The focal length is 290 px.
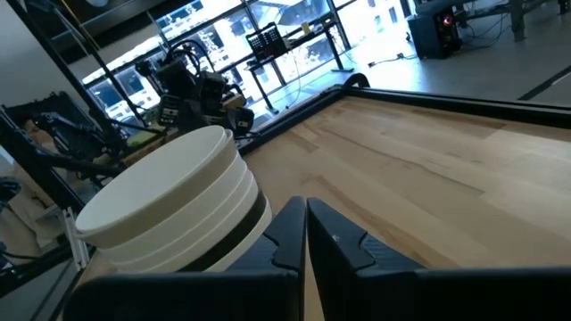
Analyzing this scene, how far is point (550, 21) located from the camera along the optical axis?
279.9 cm

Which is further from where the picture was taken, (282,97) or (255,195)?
(282,97)

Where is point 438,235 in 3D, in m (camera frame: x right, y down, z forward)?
(0.149, 0.073, 0.279)

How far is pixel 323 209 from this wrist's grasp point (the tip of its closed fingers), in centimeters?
1.6

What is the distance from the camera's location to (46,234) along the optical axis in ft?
5.73

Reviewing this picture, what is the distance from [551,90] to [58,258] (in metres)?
2.65

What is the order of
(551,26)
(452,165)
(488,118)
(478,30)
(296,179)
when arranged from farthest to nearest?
(478,30)
(551,26)
(296,179)
(488,118)
(452,165)

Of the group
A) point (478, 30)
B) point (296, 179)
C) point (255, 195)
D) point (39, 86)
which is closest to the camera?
point (255, 195)

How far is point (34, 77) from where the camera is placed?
374.2 centimetres

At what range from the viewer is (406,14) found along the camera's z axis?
11.940 feet

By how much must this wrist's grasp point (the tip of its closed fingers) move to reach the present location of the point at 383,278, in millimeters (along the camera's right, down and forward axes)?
(7, 3, -57)

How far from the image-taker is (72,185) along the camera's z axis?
26.93 inches

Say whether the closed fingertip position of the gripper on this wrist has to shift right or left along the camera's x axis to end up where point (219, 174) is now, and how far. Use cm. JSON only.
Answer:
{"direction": "left", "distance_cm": 6.2}

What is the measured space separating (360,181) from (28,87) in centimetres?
488.2

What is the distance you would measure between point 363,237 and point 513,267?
0.743ft

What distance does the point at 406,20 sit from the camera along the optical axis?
343.7 centimetres

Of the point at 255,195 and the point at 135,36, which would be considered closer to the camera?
the point at 255,195

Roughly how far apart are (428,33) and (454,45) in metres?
0.31

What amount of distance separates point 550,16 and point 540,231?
3.92 m

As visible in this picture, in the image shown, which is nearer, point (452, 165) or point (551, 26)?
point (452, 165)

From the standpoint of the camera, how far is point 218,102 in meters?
0.57

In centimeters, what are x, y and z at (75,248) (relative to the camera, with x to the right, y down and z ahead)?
(-45.6, 19.3, 62.9)

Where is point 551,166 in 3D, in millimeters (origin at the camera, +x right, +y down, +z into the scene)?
(265, 7, 285)

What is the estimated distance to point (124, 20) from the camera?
13.276 ft

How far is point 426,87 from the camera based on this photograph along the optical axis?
2.79 m

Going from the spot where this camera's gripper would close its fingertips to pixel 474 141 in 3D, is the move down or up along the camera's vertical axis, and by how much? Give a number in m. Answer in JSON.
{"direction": "up", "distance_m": 0.042}

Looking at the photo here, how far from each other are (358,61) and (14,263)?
14.063ft
